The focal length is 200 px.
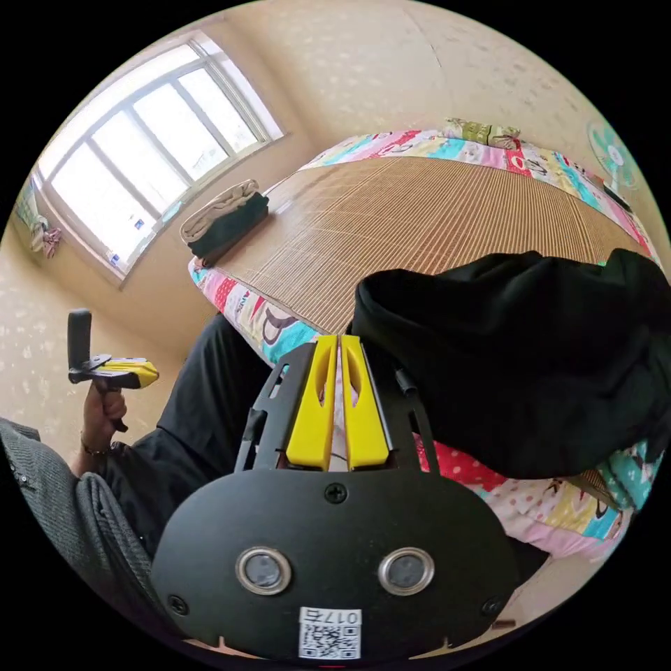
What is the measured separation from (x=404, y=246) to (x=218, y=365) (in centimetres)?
49.2

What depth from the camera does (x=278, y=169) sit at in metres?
1.286

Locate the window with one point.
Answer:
(147, 133)

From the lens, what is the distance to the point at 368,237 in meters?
0.411

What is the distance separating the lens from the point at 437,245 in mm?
333

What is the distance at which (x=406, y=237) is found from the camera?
373mm

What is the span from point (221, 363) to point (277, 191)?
3.494ft

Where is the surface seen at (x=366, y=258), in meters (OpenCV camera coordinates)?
(0.063, -0.171, 0.380)

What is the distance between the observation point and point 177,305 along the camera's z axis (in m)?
1.341

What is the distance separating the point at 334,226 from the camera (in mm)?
487

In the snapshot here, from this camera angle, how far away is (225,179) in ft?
3.539

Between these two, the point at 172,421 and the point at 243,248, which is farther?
the point at 243,248

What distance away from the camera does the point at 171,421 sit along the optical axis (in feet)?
1.016

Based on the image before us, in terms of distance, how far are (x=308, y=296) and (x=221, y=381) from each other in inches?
10.88

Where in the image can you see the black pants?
(524,363)

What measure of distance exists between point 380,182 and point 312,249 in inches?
15.46

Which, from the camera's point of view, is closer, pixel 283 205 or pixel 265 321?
pixel 265 321

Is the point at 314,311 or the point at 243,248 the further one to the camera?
the point at 243,248

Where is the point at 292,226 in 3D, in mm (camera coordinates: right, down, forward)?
(-145, -385, 582)
